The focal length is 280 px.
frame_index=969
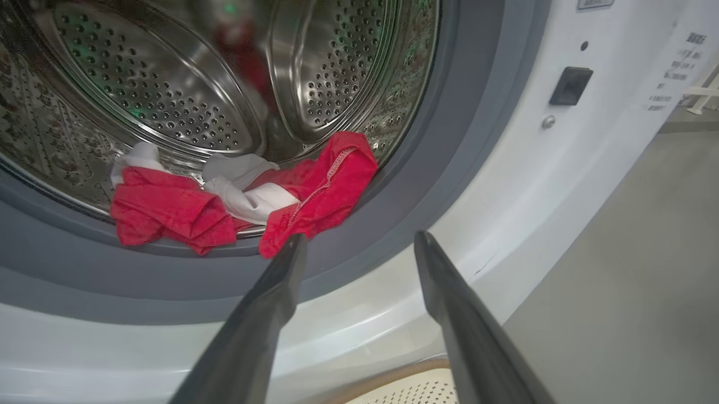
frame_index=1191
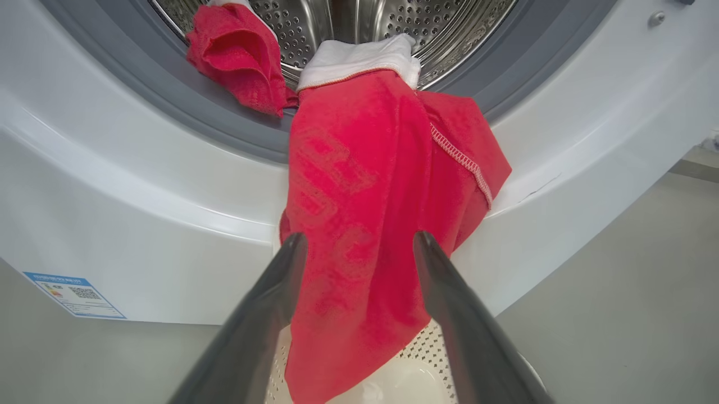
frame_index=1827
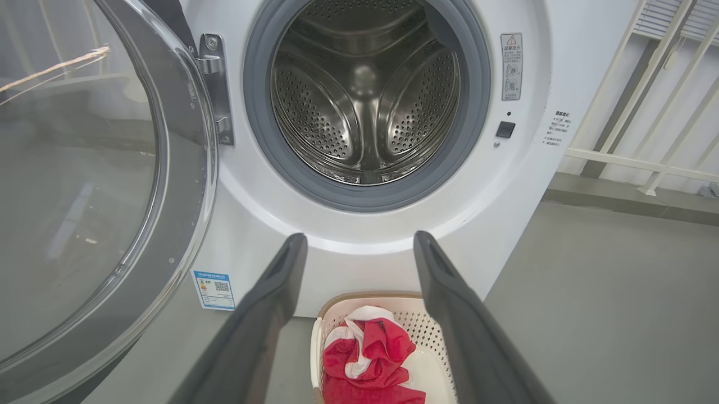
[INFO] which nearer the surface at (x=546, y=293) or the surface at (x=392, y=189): the surface at (x=392, y=189)
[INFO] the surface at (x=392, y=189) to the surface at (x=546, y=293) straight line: 23.1 inches
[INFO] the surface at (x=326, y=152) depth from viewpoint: 17.1 inches
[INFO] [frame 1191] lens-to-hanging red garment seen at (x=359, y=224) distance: 6.6 inches
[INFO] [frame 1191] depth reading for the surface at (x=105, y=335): 12.4 inches
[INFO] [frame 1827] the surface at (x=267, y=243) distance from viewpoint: 17.8 inches
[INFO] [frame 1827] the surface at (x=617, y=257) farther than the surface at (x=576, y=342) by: 11.2 inches
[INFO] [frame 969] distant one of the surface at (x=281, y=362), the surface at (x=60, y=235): the surface at (x=281, y=362)
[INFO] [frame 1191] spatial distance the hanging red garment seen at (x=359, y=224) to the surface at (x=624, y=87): 7.3 inches
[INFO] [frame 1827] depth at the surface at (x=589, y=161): 45.7 inches
